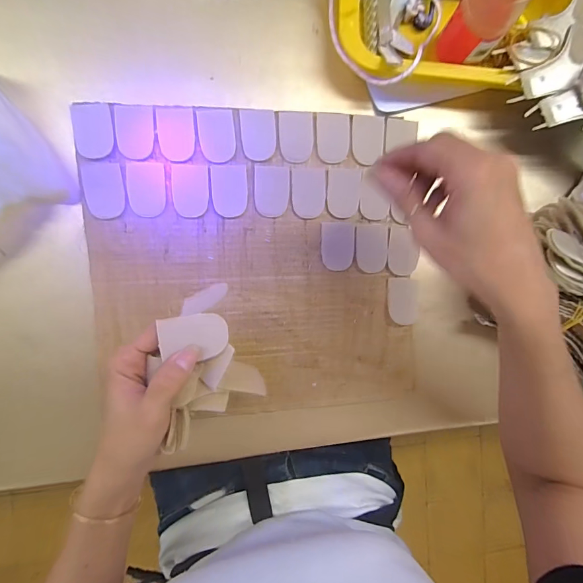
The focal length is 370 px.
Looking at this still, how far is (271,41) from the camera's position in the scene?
13.97 inches

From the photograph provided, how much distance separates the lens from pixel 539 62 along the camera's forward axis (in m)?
0.348

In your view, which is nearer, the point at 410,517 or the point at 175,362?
the point at 175,362

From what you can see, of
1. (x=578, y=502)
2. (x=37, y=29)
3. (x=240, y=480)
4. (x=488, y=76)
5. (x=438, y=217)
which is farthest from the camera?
(x=240, y=480)

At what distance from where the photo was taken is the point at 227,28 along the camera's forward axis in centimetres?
34.9

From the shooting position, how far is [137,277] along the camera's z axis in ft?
1.102

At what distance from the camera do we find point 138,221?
1.099 feet

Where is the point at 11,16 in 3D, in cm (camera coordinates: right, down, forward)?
(-24.0, -23.6, 31.7)

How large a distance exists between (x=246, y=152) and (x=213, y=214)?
6.6 cm

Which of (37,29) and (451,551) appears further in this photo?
(451,551)

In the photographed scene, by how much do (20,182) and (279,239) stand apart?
218 millimetres

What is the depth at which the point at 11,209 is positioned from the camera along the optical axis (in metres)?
0.319

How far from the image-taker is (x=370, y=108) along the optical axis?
37.7cm

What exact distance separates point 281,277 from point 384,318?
0.112 meters

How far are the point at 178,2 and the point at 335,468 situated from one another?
19.96 inches

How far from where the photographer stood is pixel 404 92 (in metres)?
0.389

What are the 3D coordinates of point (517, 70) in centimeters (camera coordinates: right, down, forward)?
(21.2, -20.8, 34.8)

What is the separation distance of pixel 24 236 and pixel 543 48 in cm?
50.7

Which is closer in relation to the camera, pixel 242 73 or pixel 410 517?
pixel 242 73

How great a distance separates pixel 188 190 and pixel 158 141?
0.050m

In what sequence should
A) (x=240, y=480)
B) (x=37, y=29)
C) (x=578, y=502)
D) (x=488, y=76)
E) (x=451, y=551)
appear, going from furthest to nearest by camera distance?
1. (x=451, y=551)
2. (x=240, y=480)
3. (x=488, y=76)
4. (x=37, y=29)
5. (x=578, y=502)

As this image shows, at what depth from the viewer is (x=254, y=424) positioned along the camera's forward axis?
1.235 feet

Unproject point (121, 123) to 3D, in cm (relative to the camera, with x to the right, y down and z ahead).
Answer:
(-15.0, -14.7, 32.6)
